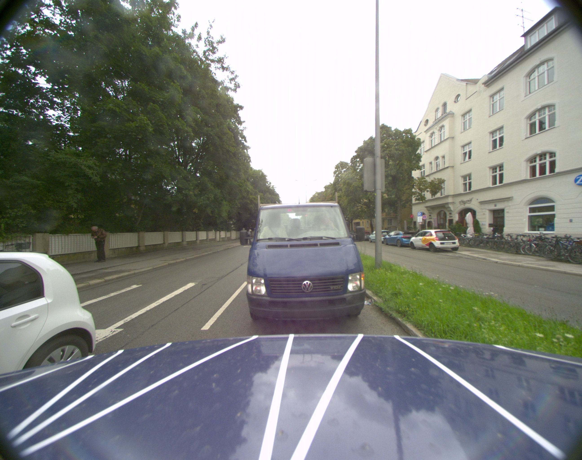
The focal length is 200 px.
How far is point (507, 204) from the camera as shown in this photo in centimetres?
1864

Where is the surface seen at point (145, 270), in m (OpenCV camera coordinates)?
(-6.77, 1.77, 9.45)

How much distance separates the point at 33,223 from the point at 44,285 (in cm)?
1011

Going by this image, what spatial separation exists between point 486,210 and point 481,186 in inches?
103

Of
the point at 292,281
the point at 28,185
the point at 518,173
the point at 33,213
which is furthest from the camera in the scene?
the point at 518,173

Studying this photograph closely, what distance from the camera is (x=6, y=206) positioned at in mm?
7352

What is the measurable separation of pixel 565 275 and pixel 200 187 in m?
19.6

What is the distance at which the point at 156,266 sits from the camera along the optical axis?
1029 centimetres

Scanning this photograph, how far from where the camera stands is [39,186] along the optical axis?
7881 millimetres

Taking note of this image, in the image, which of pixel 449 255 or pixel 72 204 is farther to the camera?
pixel 449 255

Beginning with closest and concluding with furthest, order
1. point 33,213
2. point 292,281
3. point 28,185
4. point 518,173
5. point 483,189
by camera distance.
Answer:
point 292,281 < point 28,185 < point 33,213 < point 518,173 < point 483,189

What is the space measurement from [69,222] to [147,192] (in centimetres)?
349

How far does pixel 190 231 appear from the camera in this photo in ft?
77.6

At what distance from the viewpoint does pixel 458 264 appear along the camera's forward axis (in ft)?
32.8

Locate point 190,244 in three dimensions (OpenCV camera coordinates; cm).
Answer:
(-1032, 122, 2070)

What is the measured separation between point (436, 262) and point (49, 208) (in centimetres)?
1787

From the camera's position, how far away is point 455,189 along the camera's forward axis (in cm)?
2456

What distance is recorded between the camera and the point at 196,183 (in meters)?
13.8

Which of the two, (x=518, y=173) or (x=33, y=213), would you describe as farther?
(x=518, y=173)

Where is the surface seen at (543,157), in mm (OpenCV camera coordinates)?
(20120, -5957, 16395)

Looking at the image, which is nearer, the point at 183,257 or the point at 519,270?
the point at 519,270

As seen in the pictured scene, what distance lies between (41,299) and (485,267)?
12.9 meters

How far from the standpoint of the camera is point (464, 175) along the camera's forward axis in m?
23.3
